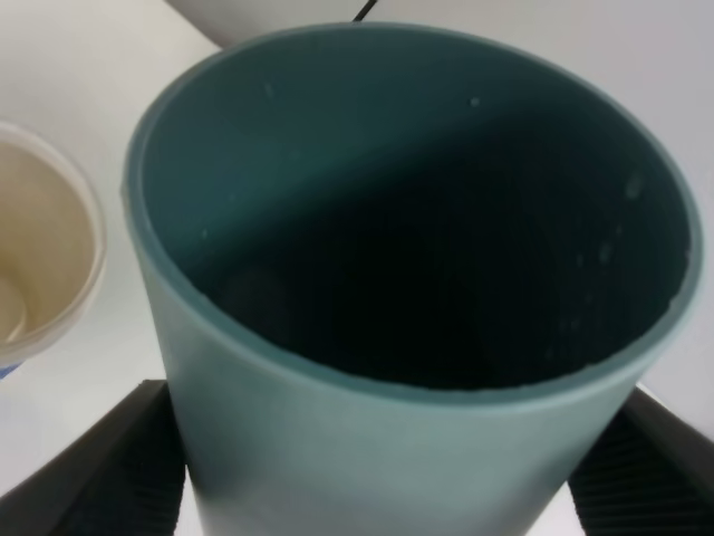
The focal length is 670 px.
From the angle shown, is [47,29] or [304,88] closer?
[304,88]

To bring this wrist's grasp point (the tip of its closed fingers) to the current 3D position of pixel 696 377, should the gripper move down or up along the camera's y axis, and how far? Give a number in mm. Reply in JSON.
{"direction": "down", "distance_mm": 40}

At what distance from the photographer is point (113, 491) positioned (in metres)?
0.091

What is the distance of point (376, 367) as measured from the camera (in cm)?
17.0

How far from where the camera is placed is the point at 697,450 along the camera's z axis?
0.094 meters

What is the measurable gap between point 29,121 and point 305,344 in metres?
0.218

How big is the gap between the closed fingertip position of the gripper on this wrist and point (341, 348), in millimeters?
50

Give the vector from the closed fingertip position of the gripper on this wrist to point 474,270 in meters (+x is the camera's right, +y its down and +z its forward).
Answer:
(0.020, -0.031, 0.018)

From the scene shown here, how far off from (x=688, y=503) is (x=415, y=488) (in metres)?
0.043

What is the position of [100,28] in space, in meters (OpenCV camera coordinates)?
(-0.131, -0.126, 0.351)

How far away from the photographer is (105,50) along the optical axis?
0.347 metres

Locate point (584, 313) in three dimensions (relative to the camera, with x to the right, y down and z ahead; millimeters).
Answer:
(38, 7, 112)

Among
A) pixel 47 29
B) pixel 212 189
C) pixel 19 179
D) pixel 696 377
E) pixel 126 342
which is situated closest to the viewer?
pixel 212 189

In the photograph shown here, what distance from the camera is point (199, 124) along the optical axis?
0.099 metres

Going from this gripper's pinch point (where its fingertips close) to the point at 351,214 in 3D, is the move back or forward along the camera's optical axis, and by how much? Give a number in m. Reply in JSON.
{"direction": "forward", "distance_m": 0.021}

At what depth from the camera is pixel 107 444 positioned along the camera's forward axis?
0.095 metres

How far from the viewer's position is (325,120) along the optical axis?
4.70 inches

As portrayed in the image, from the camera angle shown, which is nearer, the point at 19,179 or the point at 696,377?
the point at 19,179

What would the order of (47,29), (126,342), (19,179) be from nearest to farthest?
1. (19,179)
2. (126,342)
3. (47,29)

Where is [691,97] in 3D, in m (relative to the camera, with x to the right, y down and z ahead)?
(0.157, -0.081, 0.316)

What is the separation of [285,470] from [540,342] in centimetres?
6.6

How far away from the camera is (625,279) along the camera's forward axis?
0.101m

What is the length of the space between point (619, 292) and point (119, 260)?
0.824 ft

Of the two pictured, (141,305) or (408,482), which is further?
(141,305)

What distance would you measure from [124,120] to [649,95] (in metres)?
0.256

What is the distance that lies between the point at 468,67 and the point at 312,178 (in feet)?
0.116

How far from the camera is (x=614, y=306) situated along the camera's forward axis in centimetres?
10.3
